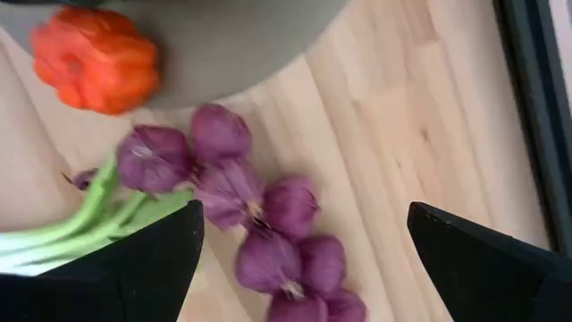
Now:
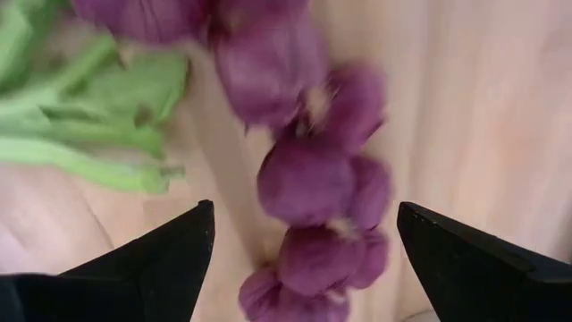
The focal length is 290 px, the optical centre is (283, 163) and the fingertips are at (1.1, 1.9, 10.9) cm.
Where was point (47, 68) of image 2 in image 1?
[113, 210]
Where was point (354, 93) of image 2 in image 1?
[283, 195]
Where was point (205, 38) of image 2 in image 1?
[195, 178]
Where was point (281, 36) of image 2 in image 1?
[223, 174]
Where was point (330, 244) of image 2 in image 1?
[289, 305]
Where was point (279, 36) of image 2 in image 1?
[220, 174]
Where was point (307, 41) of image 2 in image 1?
[234, 174]
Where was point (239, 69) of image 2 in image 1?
[204, 196]
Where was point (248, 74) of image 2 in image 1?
[210, 198]
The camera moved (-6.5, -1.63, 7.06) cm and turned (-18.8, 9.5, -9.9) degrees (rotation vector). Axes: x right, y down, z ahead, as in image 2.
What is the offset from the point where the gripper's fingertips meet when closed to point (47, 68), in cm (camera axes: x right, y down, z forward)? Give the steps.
Same point in image 1: (113, 210)
Lens distortion: small, but the shift is too small to rely on once the turn is undone
Estimated depth ~ 16.7 cm
Right of the camera = (x - centre x) * depth / focal length = (47 - 283) * 16.7 / 290 = -13.6 cm
Down from the camera = (y - centre y) * depth / focal length = (68 - 163) * 16.7 / 290 = -5.5 cm
Offset = (right, down, depth) - fingertips = (-13.6, -5.5, 16.7) - (1.1, 1.9, 10.9) = (-14.7, -7.4, 5.8) cm
Between the fingers? no
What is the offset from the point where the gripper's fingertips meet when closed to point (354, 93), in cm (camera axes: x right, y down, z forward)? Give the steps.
Same point in image 1: (283, 195)
Lens distortion: small
Corrected for the turn = (283, 195) rotated by (18.8, -9.5, 9.9) degrees = (237, 94)
Shift in x = 237 - 354 = -117 px
Pixels from centre = 237 - 283 = -46 px
Depth = (focal length * move right - pixels from centre * move ahead) / shift = (290 * (-6.5) - (-46) * 7.06) / (-117) = (-1885 - (-324.76)) / (-117) = -1560.24 / (-117) = 13.3 cm
Right of the camera = (x - centre x) * depth / focal length = (354 - 283) * 13.3 / 290 = 3.3 cm
Down from the camera = (y - centre y) * depth / focal length = (93 - 163) * 13.3 / 290 = -3.2 cm
Offset = (right, down, depth) - fingertips = (3.3, -3.2, 13.3) - (1.1, 1.9, 10.9) = (2.2, -5.1, 2.4) cm
Between the fingers? no
